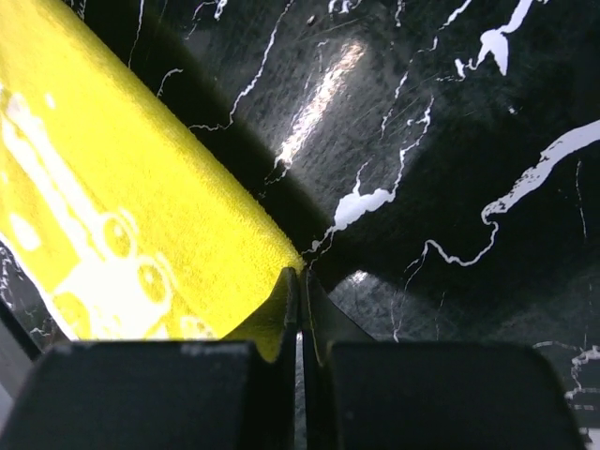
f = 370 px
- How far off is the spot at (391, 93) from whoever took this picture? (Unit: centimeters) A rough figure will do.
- That's 13cm.
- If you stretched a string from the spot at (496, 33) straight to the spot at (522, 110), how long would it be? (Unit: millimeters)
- 24mm or so.
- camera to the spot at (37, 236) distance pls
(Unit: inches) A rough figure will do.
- Somewhere near 11in.
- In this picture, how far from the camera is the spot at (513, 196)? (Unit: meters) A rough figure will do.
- It's roughly 0.12m from the lens.
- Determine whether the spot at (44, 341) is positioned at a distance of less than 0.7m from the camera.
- yep
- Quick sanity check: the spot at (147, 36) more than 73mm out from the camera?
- yep
